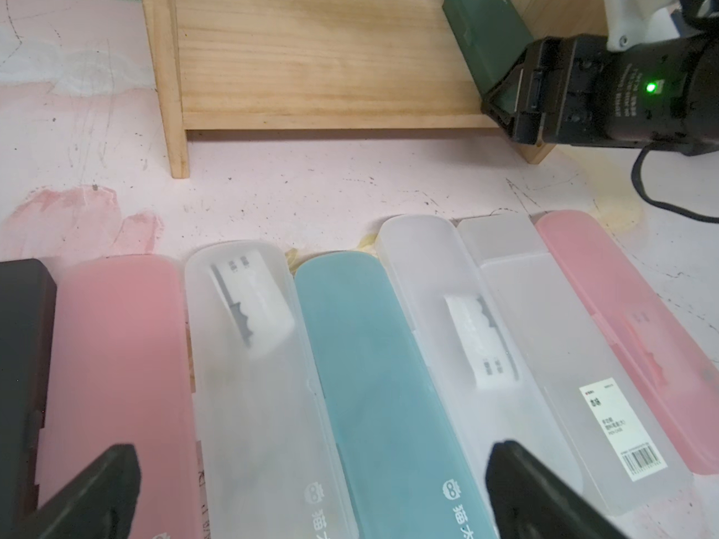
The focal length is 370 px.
What's the depth to the point at x=254, y=510? A rough figure will do. Reply in plain English.
Maybe 8 inches.
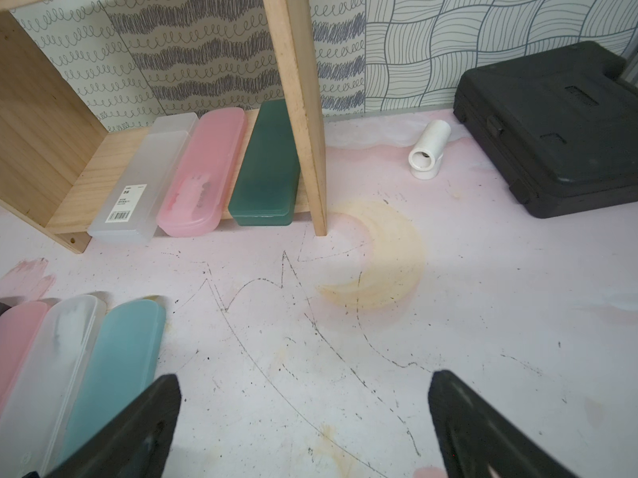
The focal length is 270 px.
What's the depth to the point at x=489, y=149? A rough figure will do. Reply in plain English.
Maybe 15 inches.
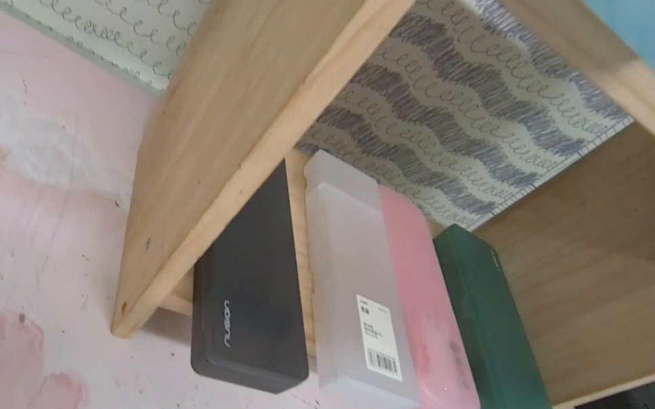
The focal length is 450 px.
What's the depth to the point at x=257, y=146? A rough figure will do. Reply in plain English.
Maybe 8 inches.
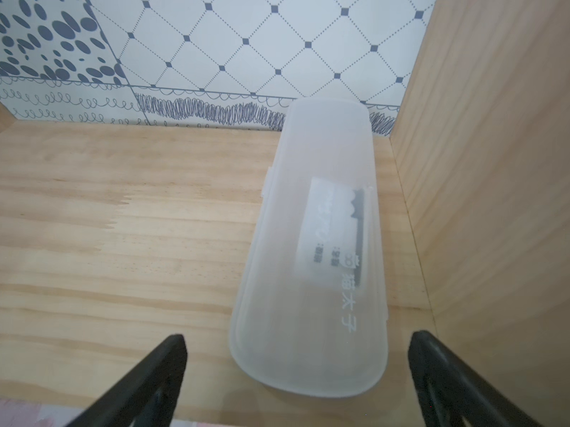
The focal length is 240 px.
What's the depth to the point at x=503, y=364? A rough figure will do. Reply in plain English.
Maybe 3 inches.
